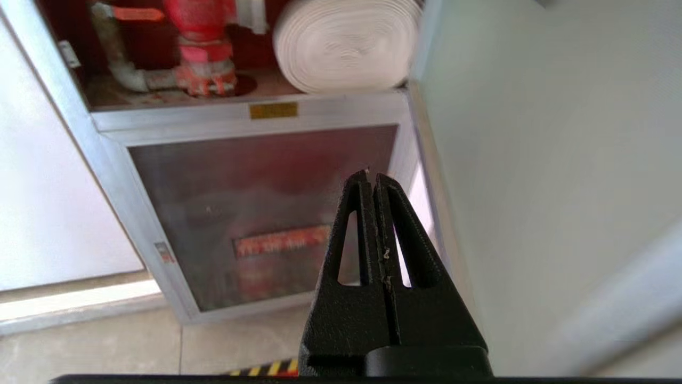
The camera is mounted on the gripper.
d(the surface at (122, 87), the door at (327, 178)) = 452 millimetres
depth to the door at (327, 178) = 828 millimetres
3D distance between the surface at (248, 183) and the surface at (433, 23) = 497 millimetres
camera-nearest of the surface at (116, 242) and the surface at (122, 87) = The surface at (122, 87)
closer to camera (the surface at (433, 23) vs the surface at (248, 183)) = The surface at (433, 23)
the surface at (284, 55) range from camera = 624 millimetres
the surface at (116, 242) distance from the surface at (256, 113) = 810 millimetres
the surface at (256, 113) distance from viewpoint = 652 millimetres
